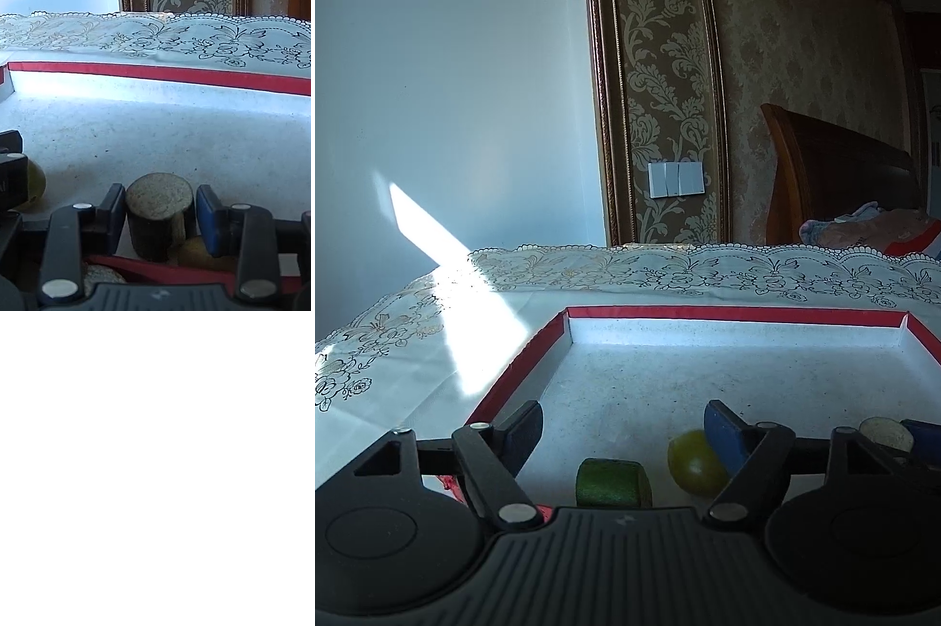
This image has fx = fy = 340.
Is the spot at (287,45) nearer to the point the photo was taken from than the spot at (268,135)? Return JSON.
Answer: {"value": false}
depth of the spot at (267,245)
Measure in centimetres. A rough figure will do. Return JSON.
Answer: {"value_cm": 8}
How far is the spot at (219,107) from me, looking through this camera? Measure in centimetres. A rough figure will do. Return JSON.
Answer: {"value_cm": 29}
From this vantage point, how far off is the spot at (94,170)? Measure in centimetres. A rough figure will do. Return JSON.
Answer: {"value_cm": 23}
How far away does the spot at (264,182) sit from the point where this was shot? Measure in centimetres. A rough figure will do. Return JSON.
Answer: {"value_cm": 21}
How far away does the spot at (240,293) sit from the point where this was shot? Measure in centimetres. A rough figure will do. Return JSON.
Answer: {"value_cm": 6}
